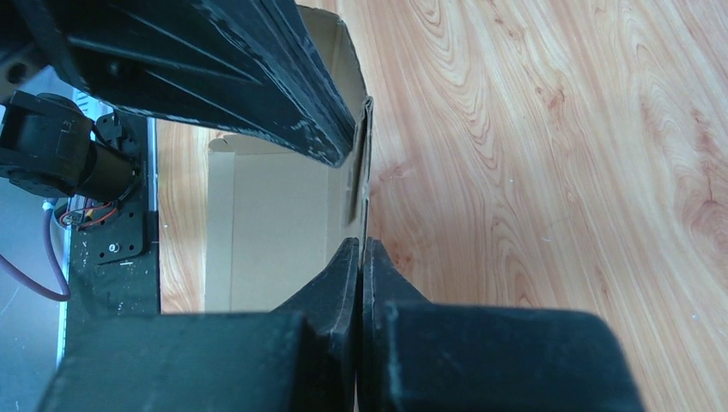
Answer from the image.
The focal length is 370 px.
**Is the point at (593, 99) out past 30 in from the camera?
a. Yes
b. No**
b

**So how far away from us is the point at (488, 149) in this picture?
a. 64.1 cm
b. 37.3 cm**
b

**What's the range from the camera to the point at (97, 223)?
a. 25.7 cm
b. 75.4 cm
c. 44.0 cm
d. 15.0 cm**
c

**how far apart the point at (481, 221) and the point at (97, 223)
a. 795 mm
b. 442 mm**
b

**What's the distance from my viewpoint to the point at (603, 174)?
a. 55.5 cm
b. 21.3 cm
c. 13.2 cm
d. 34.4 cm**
d

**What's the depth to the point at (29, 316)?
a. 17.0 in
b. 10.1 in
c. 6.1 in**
a

